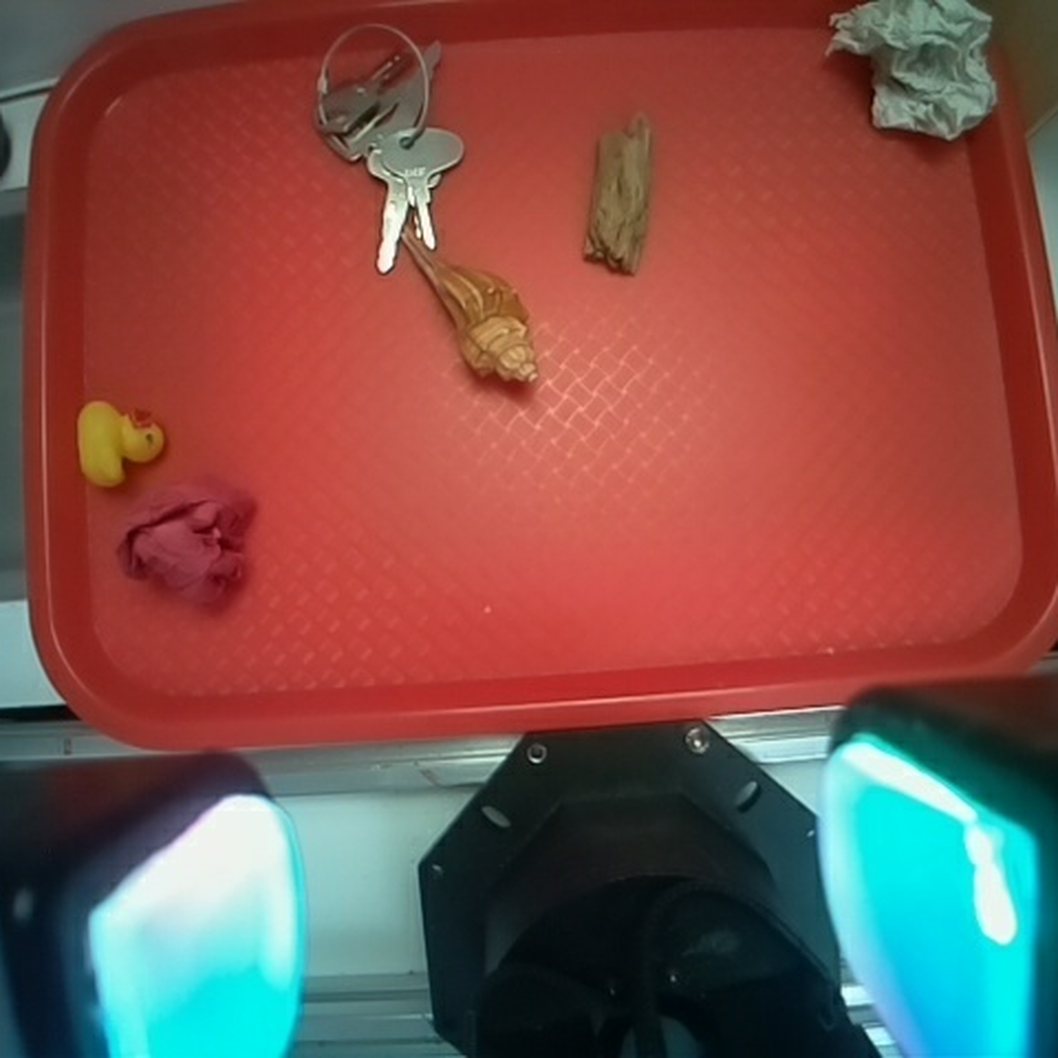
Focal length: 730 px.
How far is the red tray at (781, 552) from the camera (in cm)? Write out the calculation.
Actual size ≈ 40.0 cm
Edges: (26, 387), (1055, 326)
Size in pixels = √((1055 − 26)² + (387 − 326)²) = 1031 px
Depth = focal length × actual size ÷ size in pixels = 730 × 40.0 ÷ 1031 = 28.3 cm
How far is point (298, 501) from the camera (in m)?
0.281
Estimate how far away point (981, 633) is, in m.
0.276
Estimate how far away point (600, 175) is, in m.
0.280
